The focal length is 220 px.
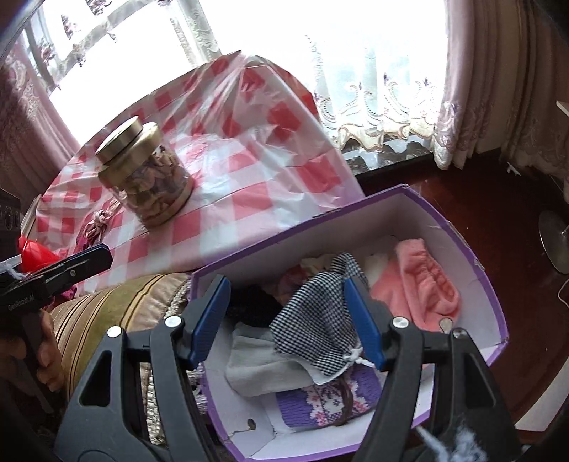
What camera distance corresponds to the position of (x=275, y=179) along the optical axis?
31.9 cm

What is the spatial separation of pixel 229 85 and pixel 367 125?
2.264ft

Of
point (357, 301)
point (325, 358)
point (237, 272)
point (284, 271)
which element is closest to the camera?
point (357, 301)

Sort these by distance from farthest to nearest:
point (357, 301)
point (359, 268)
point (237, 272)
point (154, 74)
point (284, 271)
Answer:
point (154, 74), point (284, 271), point (237, 272), point (359, 268), point (357, 301)

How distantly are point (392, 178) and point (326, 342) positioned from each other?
105.6 centimetres

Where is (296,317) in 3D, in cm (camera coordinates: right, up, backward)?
(1.0, -10.3, -22.0)

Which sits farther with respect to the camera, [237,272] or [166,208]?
[166,208]

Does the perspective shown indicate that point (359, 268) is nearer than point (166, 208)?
Yes

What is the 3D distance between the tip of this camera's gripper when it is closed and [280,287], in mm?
188

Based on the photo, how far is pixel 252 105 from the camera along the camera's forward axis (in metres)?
0.348

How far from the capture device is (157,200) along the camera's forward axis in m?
0.315

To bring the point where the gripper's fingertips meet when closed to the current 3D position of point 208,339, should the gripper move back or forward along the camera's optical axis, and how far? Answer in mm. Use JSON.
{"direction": "back", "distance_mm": 47}

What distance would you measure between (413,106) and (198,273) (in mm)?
1154

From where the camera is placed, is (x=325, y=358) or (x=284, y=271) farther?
(x=284, y=271)

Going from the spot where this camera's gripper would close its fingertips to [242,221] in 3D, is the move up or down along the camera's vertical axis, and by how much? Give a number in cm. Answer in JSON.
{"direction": "up", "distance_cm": 3.6}

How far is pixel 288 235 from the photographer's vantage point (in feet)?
0.853

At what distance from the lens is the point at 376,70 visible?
720 mm

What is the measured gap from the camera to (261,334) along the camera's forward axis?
0.263m

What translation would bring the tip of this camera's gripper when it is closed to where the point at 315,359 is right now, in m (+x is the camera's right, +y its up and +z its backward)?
(0.030, -0.119, -0.080)

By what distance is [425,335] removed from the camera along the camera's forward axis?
2.68 inches

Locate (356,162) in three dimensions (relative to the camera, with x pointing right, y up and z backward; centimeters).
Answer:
(35.4, 30.3, -106.3)

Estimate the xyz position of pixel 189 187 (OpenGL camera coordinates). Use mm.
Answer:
(-176, 60, -363)

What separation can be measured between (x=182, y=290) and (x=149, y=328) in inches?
3.04

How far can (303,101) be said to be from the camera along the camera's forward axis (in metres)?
0.432

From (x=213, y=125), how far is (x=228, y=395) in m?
0.526

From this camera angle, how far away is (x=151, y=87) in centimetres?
56.5

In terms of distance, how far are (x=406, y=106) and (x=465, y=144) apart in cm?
35.4
